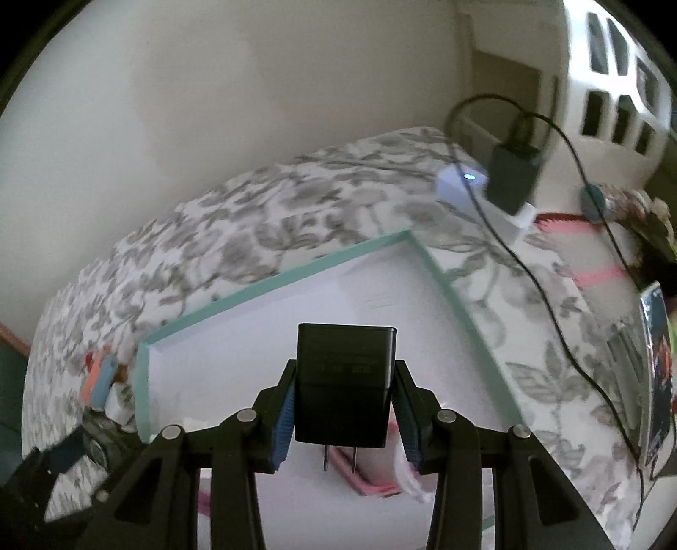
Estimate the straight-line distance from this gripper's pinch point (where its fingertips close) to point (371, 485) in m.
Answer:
0.081

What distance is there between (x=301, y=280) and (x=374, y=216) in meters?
0.111

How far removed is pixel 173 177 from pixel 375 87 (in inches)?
16.09

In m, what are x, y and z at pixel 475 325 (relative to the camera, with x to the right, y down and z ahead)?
(0.090, 0.019, 0.160)

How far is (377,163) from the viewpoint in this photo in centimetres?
33.0

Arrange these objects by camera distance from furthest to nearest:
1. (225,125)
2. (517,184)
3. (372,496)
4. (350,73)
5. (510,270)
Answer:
(225,125) > (350,73) > (510,270) > (517,184) > (372,496)

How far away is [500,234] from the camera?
22.4 cm

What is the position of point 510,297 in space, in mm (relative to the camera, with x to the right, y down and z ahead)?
(148, -1, 196)

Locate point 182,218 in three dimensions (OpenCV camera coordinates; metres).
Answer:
(-0.271, -0.135, 0.365)

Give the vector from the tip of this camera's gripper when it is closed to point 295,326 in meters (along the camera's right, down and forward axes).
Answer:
(-0.041, -0.012, 0.088)

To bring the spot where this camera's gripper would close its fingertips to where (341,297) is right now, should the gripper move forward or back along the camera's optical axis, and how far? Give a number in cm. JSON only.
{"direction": "forward", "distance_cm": 9.5}

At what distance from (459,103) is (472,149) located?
10.0 cm

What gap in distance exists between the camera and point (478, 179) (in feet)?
0.782

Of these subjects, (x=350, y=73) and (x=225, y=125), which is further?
(x=225, y=125)

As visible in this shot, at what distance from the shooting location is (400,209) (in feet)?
0.890

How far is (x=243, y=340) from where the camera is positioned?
0.220 metres

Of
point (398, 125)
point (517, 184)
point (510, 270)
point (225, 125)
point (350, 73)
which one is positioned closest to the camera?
point (517, 184)

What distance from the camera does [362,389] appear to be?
9.7 cm

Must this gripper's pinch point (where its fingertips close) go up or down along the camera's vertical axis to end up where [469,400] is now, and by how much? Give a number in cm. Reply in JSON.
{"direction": "down", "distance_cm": 3.7}

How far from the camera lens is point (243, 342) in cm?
21.9

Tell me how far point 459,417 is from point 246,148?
0.491m

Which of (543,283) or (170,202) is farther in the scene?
(170,202)

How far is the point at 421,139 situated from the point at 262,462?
0.451 m

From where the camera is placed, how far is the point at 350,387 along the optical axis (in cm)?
9.8

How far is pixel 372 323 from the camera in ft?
0.679

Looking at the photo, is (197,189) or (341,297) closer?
(341,297)

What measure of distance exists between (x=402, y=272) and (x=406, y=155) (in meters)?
0.219
